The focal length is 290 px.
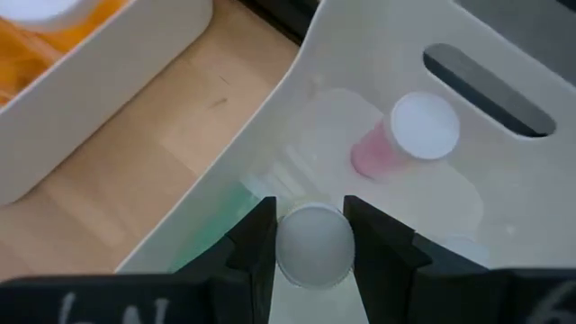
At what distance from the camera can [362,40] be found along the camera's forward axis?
128 mm

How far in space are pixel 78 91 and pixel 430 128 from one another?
6.05 inches

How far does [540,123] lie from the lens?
4.42 inches

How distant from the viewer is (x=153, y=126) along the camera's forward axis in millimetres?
173

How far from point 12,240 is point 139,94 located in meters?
0.107

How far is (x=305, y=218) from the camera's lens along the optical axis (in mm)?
92

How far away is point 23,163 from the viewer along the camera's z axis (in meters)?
0.141

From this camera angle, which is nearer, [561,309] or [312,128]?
[561,309]

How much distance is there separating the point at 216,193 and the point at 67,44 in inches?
3.61

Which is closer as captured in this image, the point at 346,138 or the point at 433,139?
the point at 433,139

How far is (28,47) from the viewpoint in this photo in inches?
5.01

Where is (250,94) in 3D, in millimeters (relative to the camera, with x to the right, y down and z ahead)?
(-23, -42, 176)

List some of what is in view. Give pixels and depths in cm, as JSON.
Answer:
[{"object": "pink bottle", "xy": [405, 135], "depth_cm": 10.3}, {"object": "small white-capped bottle", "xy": [314, 245], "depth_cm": 9.1}]

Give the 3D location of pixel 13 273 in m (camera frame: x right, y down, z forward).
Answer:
(-0.150, 0.060, 0.157)

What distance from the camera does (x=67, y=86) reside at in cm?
12.8

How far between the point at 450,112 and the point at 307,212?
64mm

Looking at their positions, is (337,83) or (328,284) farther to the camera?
(337,83)

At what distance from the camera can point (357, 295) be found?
154mm
